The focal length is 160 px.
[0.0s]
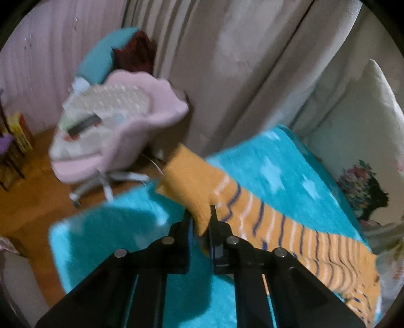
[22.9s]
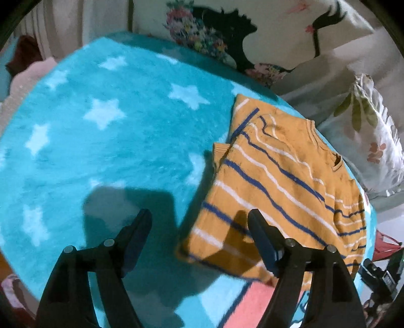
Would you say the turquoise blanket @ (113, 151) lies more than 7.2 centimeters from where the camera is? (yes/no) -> yes
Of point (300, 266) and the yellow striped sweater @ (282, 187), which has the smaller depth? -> point (300, 266)
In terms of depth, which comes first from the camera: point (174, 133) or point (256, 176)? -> point (256, 176)
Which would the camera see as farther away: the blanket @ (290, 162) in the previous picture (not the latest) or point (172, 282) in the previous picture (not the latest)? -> blanket @ (290, 162) in the previous picture (not the latest)
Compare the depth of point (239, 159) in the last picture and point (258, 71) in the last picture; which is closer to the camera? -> point (239, 159) in the last picture
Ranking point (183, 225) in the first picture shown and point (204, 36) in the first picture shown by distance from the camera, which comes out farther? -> point (204, 36) in the first picture shown
